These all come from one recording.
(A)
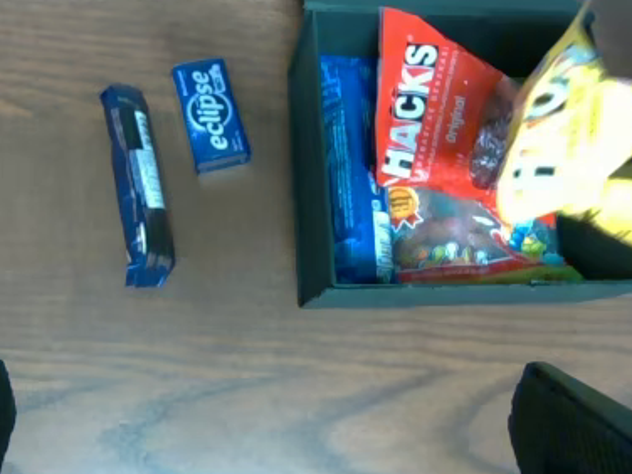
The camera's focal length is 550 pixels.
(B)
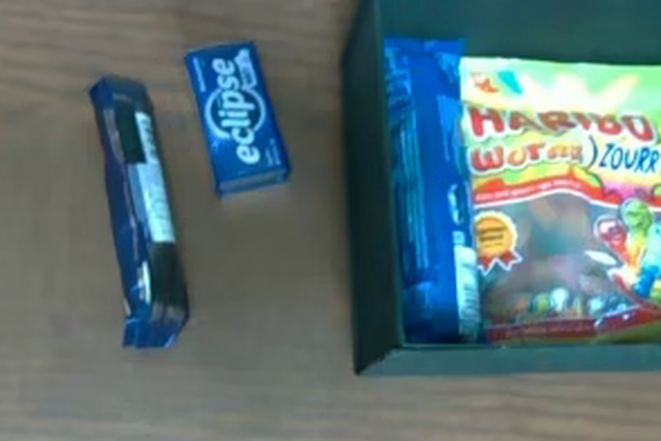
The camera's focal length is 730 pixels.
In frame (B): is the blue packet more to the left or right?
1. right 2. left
2.
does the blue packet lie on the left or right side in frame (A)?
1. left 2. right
1.
